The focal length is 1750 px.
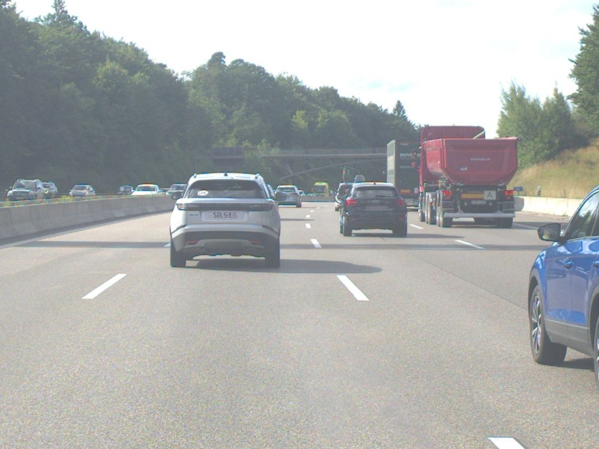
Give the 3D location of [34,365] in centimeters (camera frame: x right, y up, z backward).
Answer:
(-216, -115, -1426)

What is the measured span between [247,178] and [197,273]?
5.90 feet

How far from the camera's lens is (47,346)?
1592 cm

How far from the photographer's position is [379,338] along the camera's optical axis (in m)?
17.1

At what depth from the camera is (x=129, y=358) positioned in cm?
1486

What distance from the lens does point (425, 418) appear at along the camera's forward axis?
11.3 meters

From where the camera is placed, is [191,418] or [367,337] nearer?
[191,418]

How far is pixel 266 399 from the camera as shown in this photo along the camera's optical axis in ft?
40.1

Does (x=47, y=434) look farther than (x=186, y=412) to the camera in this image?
No

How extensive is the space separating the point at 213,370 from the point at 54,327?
4.09m

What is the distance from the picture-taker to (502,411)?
11740 millimetres

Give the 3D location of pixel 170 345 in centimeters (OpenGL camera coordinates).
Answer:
(-118, -111, -1609)

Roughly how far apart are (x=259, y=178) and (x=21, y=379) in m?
15.8

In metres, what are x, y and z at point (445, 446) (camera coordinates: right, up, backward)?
(0.84, -1.27, -10.16)

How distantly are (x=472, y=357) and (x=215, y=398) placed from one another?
3.72 meters

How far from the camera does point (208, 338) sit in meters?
16.9

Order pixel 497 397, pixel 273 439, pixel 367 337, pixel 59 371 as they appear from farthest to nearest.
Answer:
1. pixel 367 337
2. pixel 59 371
3. pixel 497 397
4. pixel 273 439

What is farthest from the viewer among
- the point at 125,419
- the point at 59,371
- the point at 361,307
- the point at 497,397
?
the point at 361,307

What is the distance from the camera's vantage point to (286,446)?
10.1 meters

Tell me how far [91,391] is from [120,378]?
88cm

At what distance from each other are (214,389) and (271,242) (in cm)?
1584

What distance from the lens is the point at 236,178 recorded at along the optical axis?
28.7 metres

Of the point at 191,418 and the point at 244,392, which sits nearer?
the point at 191,418
